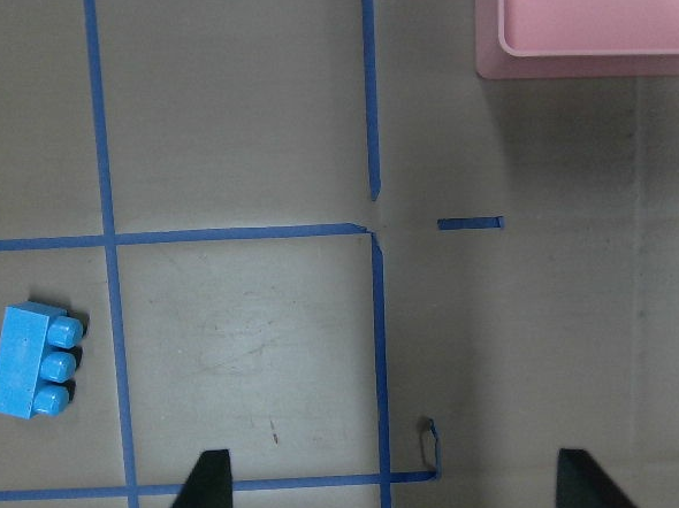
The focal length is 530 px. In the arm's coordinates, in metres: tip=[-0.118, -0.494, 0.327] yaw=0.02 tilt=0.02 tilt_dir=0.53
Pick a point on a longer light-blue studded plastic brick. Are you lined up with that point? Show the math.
Longer light-blue studded plastic brick: pixel (32, 368)
Going straight down, the gripper lands at: (364, 293)
Gap right in the picture ≈ -0.292 m
Gap up in the picture ≈ -0.057 m
Picture right, in the arm's axes = (cos(yaw), sin(yaw)) = (cos(0.02), sin(0.02)) = (1.000, 0.020)
Picture up, in the arm's axes = (-sin(yaw), cos(yaw)) = (-0.020, 1.000)
Move = gap right * picture right + gap up * picture up = -0.292 * (1.000, 0.020) + (-0.057) * (-0.020, 1.000) = (-0.291, -0.063) m
Target = tip + move = (-0.118, -0.494) + (-0.291, -0.063) = (-0.409, -0.557) m
Distance to move = sqrt((-0.291)^2 + (-0.063)^2) = 0.298 m
Lined up (within 0.02 m)? 0.298 >= 0.02, so no
